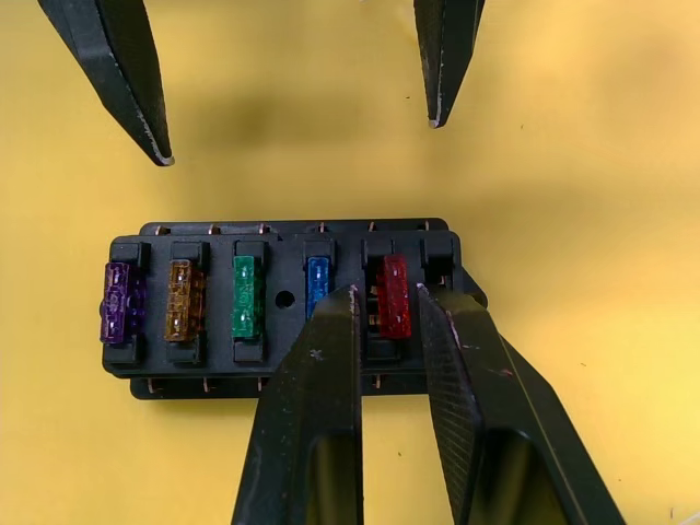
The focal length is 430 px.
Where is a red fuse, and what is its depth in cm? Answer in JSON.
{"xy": [392, 281], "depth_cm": 10.7}
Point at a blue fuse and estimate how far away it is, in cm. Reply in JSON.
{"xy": [317, 265], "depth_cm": 10.7}
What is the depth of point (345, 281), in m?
0.111
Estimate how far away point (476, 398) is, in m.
0.061
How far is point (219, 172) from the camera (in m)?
0.138
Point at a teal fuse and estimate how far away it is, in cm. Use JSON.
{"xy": [246, 317], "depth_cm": 10.0}
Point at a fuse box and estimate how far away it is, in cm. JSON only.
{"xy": [208, 305], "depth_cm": 10.7}
